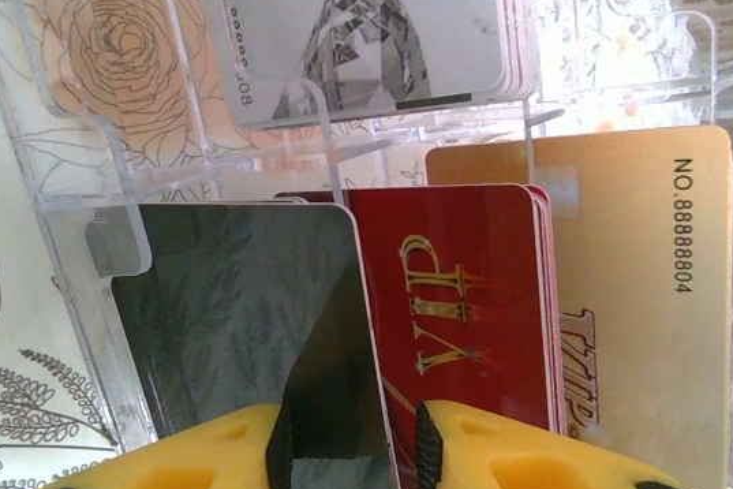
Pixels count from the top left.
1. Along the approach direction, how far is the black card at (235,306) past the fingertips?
In the gripper's forward direction, the gap from the tips to the black card at (235,306) measures 0.009 meters.
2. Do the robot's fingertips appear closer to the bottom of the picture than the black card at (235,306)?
Yes.
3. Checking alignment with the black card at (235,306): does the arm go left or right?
The black card at (235,306) lies to the gripper's left.
